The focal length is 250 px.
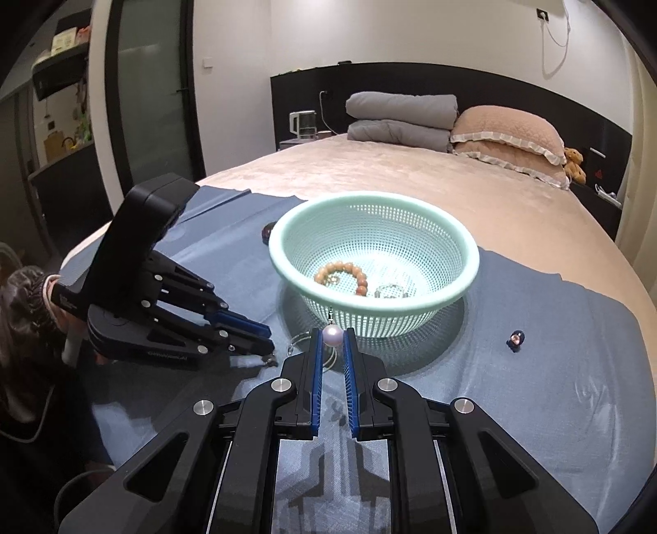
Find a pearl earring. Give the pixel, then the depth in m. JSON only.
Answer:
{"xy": [331, 335], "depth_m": 0.127}

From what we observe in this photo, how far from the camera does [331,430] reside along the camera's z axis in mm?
159

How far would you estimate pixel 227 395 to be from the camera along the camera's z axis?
0.593ft

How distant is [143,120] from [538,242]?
6.687 feet

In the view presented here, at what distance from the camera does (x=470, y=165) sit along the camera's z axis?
86.4cm

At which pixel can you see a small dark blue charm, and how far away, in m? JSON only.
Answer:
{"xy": [515, 340], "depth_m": 0.189}

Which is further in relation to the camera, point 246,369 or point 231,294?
point 231,294

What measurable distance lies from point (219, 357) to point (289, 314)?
0.280ft

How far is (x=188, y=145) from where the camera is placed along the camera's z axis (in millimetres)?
1486

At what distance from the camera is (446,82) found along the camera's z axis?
1.127m

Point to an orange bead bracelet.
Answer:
(343,273)

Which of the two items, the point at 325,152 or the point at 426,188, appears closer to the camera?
the point at 426,188

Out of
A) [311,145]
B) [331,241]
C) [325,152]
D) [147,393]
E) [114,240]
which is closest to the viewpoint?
[114,240]

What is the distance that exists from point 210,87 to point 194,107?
0.220 metres

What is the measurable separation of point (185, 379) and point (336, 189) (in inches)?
18.74

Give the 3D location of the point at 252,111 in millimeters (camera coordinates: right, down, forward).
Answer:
(-650, -1410, 1807)

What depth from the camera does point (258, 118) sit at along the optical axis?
189.0 centimetres

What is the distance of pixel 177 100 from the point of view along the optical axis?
124.5cm

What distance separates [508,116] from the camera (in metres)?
0.856

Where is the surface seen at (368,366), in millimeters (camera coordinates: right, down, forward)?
(16, 36, 92)

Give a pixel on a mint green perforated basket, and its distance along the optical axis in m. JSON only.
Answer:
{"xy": [464, 267], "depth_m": 0.198}
